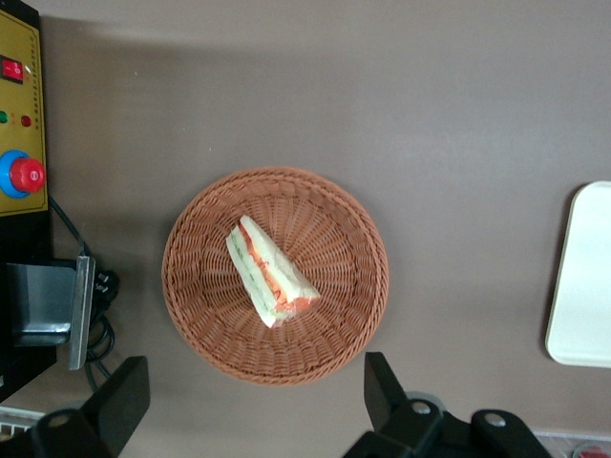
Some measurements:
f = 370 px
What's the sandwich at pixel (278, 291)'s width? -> about 6.4cm
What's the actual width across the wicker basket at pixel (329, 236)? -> about 29.2cm
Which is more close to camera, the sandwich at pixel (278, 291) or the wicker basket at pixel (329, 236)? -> the sandwich
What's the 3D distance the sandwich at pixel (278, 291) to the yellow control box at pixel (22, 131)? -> about 38.0cm
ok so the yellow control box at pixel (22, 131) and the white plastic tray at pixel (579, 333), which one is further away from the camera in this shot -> the white plastic tray
